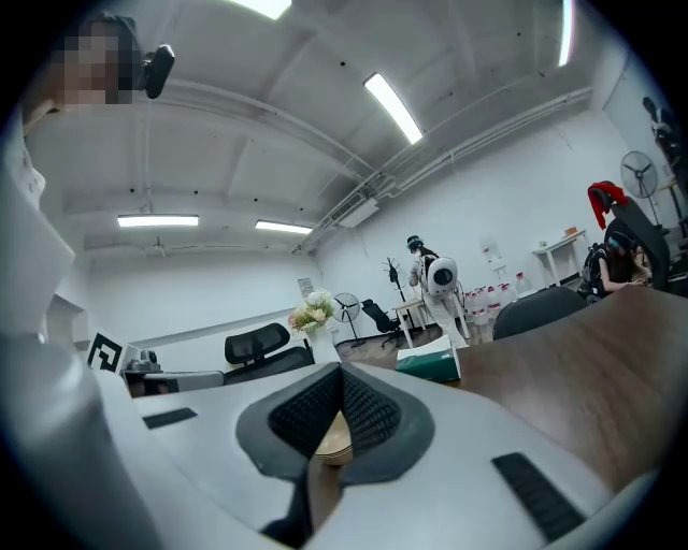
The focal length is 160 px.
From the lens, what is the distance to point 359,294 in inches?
158.55

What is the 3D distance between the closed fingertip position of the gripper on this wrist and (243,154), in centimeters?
276.3

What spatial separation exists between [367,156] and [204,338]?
4608mm

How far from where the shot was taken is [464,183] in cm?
226.0

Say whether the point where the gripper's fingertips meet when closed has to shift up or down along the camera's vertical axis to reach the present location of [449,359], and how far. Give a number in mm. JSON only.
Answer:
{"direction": "down", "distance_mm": 127}

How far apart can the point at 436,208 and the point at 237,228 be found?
4010mm

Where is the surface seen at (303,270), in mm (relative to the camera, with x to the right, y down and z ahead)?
(-1145, -345, 4575)

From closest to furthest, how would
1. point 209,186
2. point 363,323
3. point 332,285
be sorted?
point 209,186
point 363,323
point 332,285

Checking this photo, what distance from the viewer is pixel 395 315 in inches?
133.33

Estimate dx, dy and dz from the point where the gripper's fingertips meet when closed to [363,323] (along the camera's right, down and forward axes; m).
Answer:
(0.508, 0.979, 3.825)

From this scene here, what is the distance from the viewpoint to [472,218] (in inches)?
89.77

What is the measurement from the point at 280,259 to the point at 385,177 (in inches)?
124.56

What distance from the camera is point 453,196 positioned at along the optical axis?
2.448 meters

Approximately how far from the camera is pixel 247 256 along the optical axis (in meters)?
3.536

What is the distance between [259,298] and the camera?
3.452 meters

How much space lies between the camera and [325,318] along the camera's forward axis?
528 millimetres

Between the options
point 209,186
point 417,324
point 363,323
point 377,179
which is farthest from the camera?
point 363,323

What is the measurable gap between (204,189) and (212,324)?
7.943 feet

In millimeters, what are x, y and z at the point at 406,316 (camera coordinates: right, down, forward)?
(1287, 696, 3151)

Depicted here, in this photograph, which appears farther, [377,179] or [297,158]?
[377,179]

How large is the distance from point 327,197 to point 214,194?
7.264 ft

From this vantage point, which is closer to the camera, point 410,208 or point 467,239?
point 467,239

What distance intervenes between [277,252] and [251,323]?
196.2cm

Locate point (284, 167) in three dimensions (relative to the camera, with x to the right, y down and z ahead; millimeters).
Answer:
(-967, -1884, 2246)

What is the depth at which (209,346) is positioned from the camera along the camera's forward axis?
2.410 m

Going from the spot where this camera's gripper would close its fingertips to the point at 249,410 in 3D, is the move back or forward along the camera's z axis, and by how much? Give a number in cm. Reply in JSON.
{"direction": "back", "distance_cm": 6.1}

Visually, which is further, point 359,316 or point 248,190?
point 359,316
